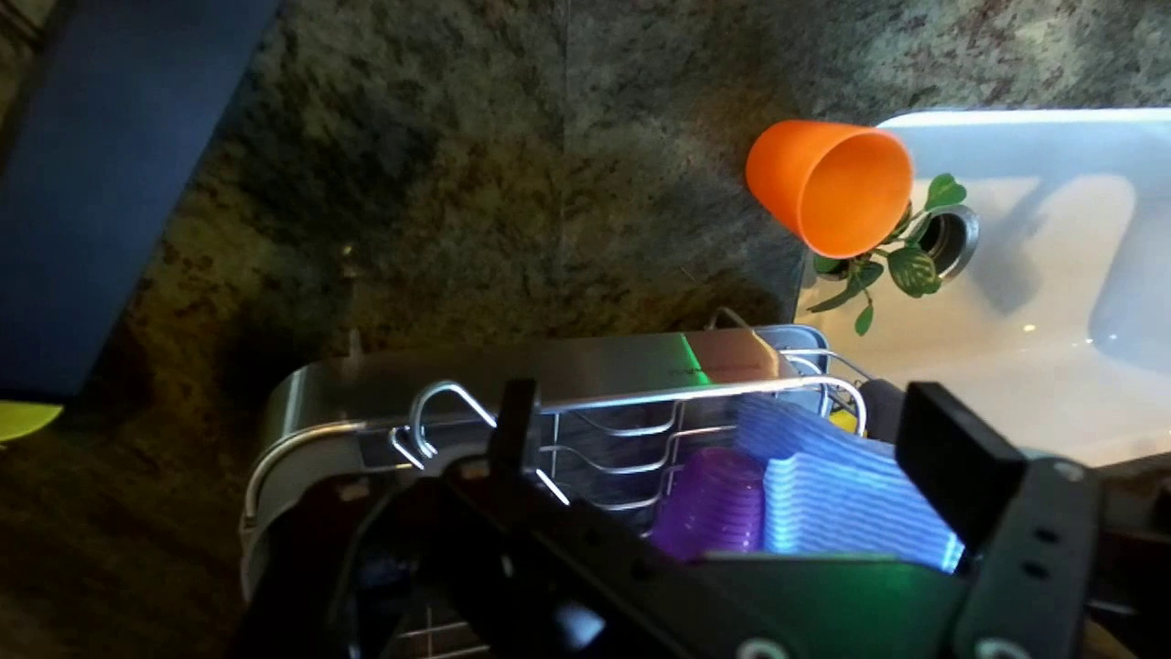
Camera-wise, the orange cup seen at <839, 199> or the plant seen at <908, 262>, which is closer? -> The orange cup
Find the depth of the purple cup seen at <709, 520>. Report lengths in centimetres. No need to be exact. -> 44 centimetres
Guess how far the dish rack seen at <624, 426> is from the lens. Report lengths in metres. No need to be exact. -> 0.45 metres
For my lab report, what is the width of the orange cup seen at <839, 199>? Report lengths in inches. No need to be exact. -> 4 inches
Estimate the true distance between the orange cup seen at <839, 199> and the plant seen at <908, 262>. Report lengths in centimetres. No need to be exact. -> 25 centimetres
